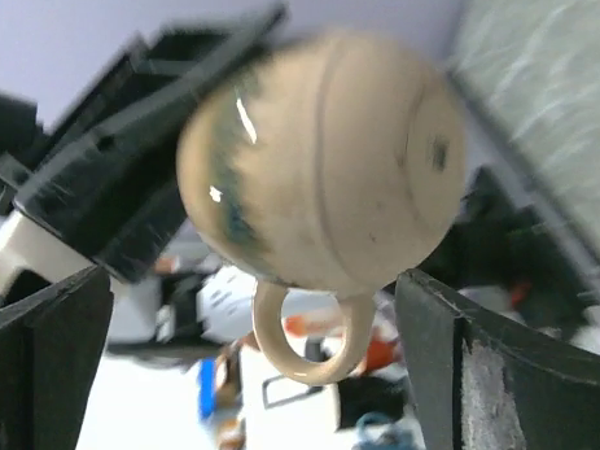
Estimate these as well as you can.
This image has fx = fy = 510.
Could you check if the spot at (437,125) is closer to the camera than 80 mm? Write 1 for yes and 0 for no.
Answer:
0
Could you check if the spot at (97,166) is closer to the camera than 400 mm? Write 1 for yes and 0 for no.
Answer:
1
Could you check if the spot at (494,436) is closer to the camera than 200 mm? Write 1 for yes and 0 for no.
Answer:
1
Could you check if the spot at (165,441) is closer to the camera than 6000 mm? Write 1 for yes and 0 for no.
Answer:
1
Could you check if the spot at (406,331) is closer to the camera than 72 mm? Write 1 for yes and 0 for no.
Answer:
0
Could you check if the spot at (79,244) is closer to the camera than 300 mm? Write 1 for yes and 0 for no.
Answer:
1
